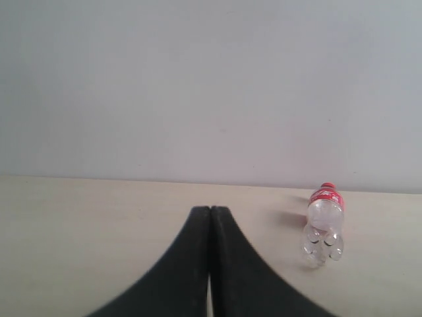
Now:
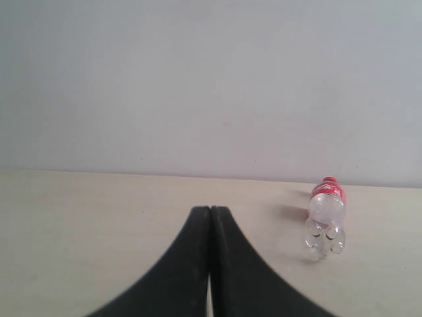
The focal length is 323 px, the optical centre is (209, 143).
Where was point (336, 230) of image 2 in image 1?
[334, 236]
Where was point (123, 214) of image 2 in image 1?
[123, 220]
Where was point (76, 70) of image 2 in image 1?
[77, 78]
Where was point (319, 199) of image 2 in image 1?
[317, 205]
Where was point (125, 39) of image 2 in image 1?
[125, 47]
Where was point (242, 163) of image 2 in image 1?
[242, 169]
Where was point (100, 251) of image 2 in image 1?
[99, 258]
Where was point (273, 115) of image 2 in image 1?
[272, 121]
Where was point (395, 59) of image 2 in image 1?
[393, 66]
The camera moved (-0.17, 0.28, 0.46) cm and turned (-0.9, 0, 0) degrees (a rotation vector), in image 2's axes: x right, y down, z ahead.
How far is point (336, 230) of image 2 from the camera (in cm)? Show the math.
In image 1: (334, 236)
Lens distortion: small
Corrected for the turn = (334, 236) rotated by (0.9, 0, 0) degrees = (333, 231)
Shift in x = 333 - 336 = -3 px, too small to triangulate
Depth by eye ≈ 48.6 cm
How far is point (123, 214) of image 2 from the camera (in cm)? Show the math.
In image 1: (123, 220)
Lens distortion: small
Corrected for the turn = (123, 220) rotated by (0.9, 0, 0) degrees = (123, 215)
Shift in y = 215 - 214 = 1 px, too small to triangulate
Depth by eye ≈ 55.5 cm
